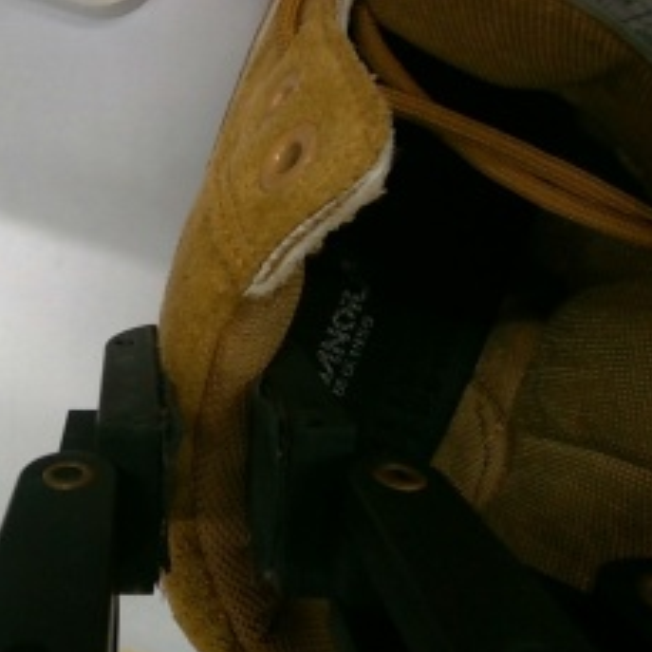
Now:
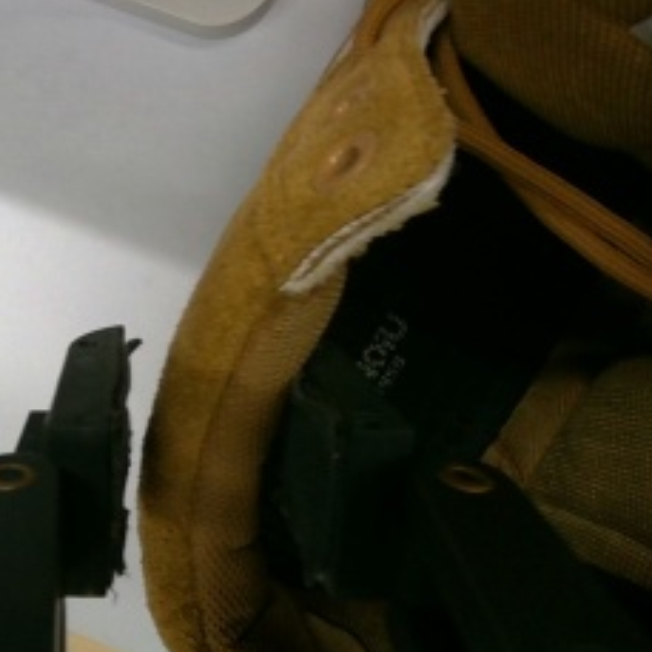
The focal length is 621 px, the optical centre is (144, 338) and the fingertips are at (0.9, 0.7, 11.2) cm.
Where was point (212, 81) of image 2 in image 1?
[111, 60]
